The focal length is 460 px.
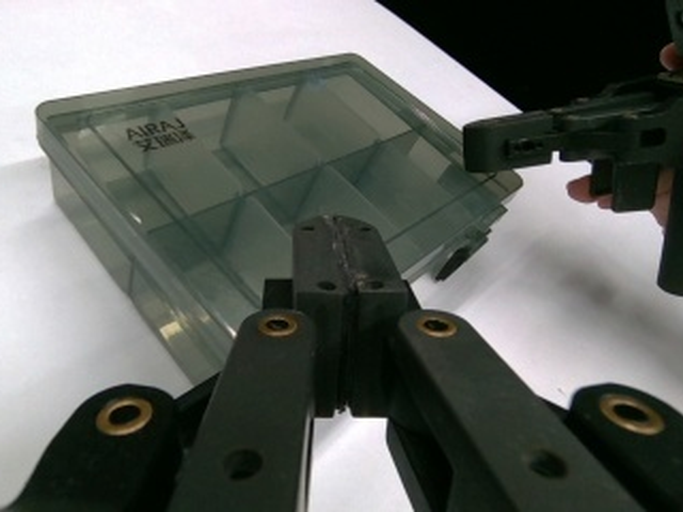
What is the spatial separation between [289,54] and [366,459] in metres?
0.30

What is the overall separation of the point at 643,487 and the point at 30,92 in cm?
28.3

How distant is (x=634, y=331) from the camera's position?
30.9 cm

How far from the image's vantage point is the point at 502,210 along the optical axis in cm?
25.6

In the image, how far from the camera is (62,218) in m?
0.19

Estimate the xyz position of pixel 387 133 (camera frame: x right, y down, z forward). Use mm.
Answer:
(27, -73, 279)

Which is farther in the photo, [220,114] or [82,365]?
[220,114]

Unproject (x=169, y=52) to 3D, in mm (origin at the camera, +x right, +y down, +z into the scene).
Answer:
(-114, -136, 298)

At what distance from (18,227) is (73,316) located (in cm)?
4.9

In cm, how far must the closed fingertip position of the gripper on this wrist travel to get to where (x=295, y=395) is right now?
5.6

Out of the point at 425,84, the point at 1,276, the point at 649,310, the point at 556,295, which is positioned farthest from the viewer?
the point at 425,84

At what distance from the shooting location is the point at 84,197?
160mm

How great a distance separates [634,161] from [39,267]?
0.25 meters

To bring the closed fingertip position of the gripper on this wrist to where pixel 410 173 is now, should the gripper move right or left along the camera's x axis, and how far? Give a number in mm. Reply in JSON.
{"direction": "right", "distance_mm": 35}

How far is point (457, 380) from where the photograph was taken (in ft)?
0.20

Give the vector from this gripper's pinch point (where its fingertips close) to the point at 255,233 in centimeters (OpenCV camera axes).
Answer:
(-3.5, -1.1, 7.3)

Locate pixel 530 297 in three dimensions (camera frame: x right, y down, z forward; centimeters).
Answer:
(11.2, 2.5, 28.6)

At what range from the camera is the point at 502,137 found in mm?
230

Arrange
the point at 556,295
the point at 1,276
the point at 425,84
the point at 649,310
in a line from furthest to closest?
the point at 425,84
the point at 649,310
the point at 556,295
the point at 1,276

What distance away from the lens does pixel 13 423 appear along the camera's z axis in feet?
0.45

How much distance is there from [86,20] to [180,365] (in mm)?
248

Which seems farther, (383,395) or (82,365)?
(82,365)

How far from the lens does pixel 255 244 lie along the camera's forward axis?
18.8 centimetres

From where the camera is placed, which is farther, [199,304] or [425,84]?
[425,84]

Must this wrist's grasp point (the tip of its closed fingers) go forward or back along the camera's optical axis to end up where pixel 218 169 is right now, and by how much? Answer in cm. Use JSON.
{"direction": "forward", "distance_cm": 7.5}

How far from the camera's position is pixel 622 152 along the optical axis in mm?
210

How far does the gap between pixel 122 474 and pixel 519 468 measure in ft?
0.14
